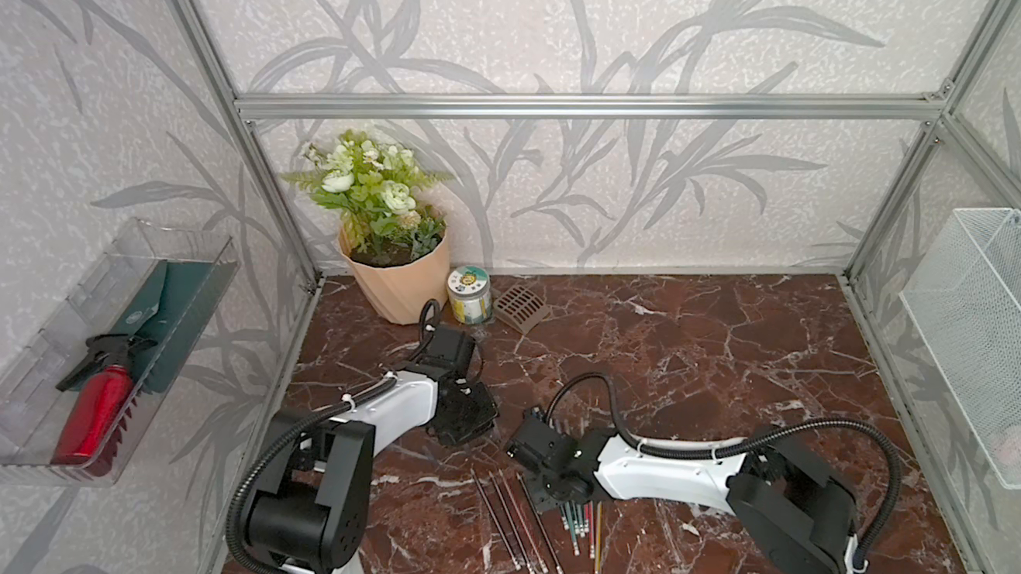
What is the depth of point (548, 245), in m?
1.227
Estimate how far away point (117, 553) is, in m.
0.739
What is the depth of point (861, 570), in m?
0.548
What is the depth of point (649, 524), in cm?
88.7
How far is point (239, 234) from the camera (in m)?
1.019
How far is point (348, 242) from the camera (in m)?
1.083
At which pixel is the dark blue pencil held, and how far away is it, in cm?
(529, 570), 83.8 cm
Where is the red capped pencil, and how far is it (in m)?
(543, 570), 0.839 m
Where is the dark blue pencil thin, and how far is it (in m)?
(514, 561), 0.847 m
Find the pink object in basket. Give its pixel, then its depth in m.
(1017, 449), 0.727 m
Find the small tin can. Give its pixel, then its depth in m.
(469, 286), 1.098 m
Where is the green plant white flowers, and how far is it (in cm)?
(386, 221), 100.2 cm
